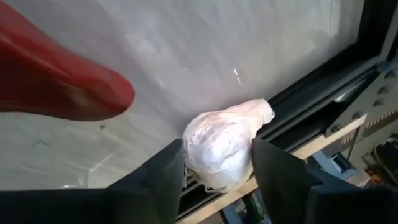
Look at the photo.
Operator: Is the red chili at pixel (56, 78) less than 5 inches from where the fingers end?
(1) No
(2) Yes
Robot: 2
